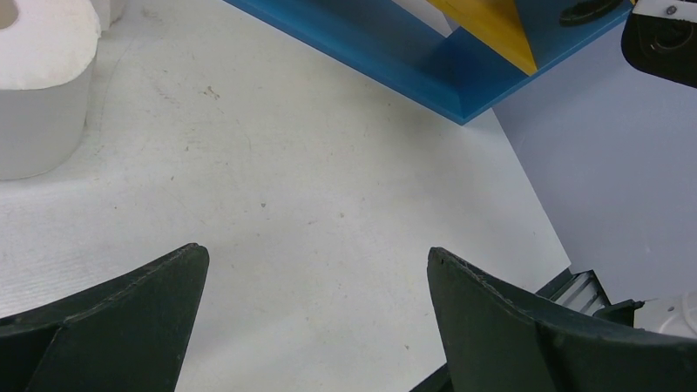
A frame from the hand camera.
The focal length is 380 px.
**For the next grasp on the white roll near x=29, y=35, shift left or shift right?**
Left.

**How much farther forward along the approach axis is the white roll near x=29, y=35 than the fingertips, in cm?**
Roughly 11.8 centimetres.

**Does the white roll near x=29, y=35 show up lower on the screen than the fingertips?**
No.

